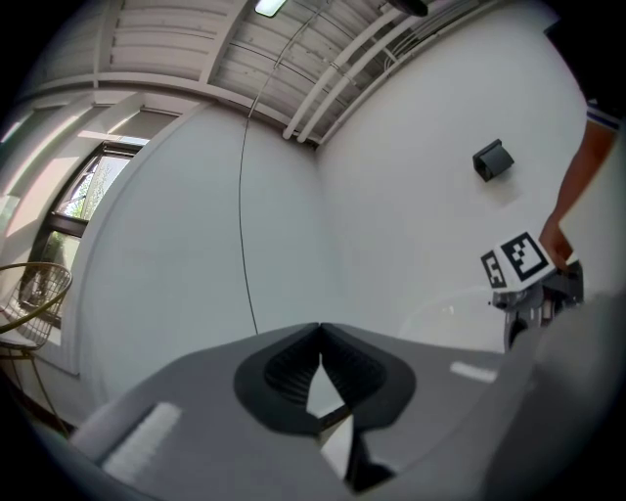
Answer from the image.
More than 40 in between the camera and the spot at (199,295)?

No

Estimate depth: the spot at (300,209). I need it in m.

1.118 m

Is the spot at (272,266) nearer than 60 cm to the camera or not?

No

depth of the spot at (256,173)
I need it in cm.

99.8 cm

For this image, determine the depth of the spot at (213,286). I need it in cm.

57.6 cm

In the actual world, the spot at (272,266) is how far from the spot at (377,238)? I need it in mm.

675 mm

